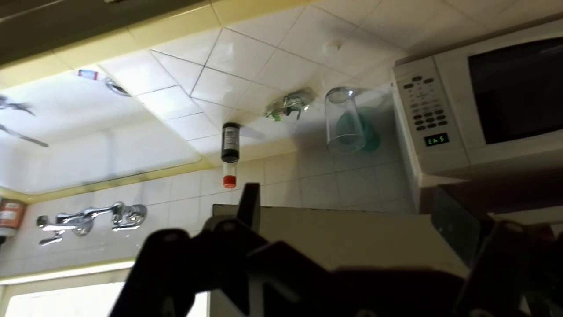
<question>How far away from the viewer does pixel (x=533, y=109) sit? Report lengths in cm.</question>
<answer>53.2</answer>
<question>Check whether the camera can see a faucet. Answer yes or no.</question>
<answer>Yes.</answer>
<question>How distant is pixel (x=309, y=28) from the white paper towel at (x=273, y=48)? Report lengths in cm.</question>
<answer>No white paper towel in this image.</answer>
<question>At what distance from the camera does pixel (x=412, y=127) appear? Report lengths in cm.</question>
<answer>58.8</answer>
